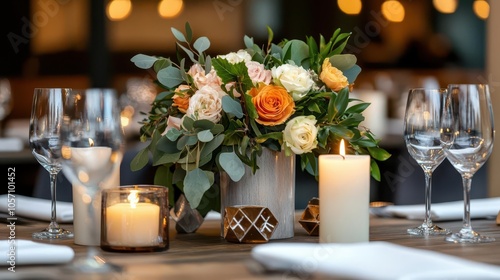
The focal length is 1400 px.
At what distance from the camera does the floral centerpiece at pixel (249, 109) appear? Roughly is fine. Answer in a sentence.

The camera is 2.1 m from the floral centerpiece at pixel (249, 109).

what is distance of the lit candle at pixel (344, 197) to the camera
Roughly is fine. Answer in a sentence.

The depth is 2.0 m.

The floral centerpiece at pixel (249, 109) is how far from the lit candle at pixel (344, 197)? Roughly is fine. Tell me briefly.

Estimated: 0.2 m.

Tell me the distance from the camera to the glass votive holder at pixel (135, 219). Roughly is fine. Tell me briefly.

Roughly 2.0 m.

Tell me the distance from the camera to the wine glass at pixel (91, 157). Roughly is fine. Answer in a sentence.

It's about 1.8 m away.

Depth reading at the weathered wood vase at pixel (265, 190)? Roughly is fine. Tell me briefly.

Somewhere near 2.1 m.

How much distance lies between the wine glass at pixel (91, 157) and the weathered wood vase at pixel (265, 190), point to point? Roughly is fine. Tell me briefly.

Estimated: 0.4 m.

